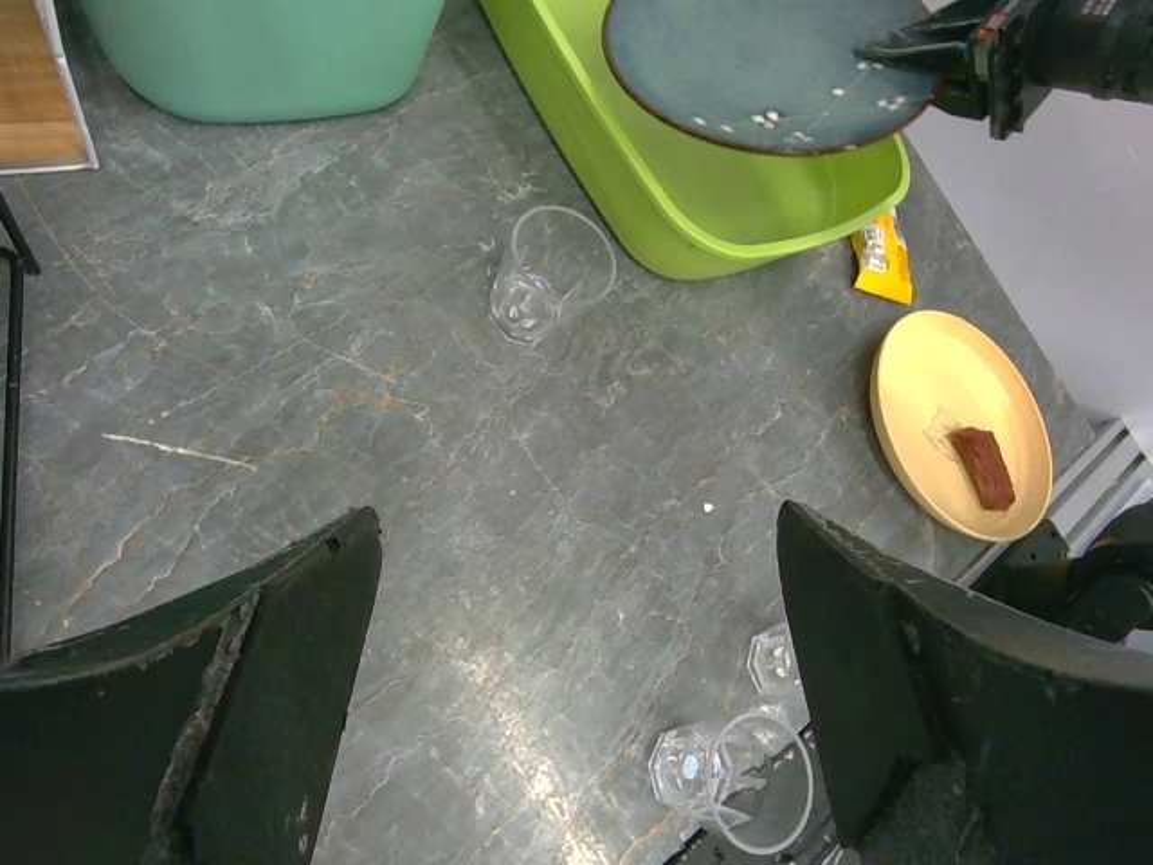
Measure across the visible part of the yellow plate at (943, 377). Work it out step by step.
Real size ≈ 19.9 cm
Edges: (904, 317), (1015, 538)
Size in pixels = √((1015 - 904)² + (538 - 317)²) = 247 px
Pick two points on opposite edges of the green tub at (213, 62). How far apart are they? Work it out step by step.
Real size ≈ 16.6 cm
Edges: (110, 61), (420, 61)
Size in pixels = 420 - 110 = 310 px
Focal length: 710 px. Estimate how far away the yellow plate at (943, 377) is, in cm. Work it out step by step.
Depth = focal length × real size / size in pixels = 710 × 19.9 / 247 = 57.2 cm
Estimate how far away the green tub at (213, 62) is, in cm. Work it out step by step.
Depth = focal length × real size / size in pixels = 710 × 16.6 / 310 = 38.0 cm
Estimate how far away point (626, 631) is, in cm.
41.7
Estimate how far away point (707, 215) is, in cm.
55.6
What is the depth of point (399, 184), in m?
0.45
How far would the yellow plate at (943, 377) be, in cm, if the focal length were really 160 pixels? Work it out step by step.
Depth = focal length × real size / size in pixels = 160 × 19.9 / 247 = 12.9 cm
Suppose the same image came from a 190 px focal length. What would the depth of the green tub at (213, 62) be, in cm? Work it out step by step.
Depth = focal length × real size / size in pixels = 190 × 16.6 / 310 = 10.2 cm
